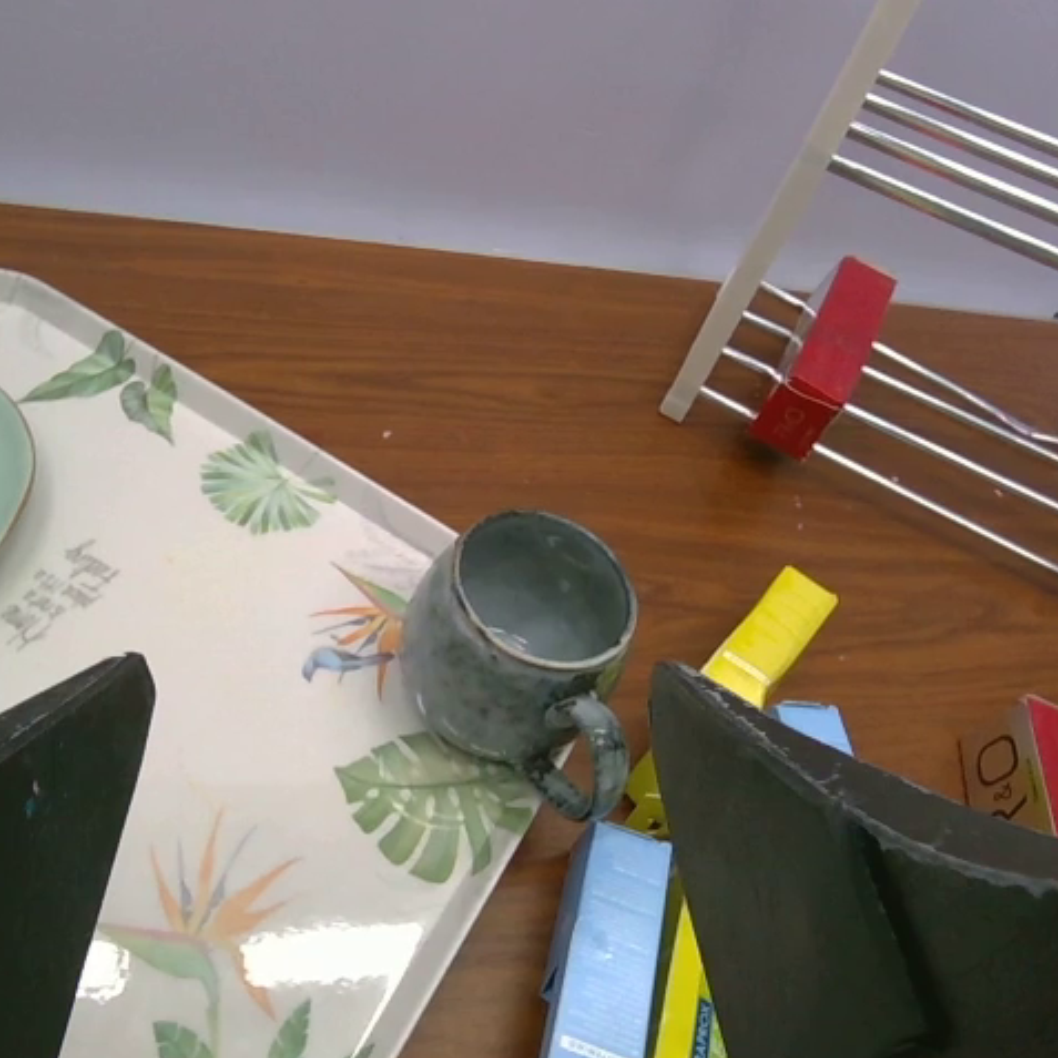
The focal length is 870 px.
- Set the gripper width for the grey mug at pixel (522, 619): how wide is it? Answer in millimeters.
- Around 90 mm, I'd say.
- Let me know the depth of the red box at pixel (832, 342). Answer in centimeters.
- Its depth is about 54.5 cm.
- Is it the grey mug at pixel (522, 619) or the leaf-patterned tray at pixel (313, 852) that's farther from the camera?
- The grey mug is further.
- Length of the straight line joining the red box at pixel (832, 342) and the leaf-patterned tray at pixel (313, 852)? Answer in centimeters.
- Estimated: 43.7 cm.
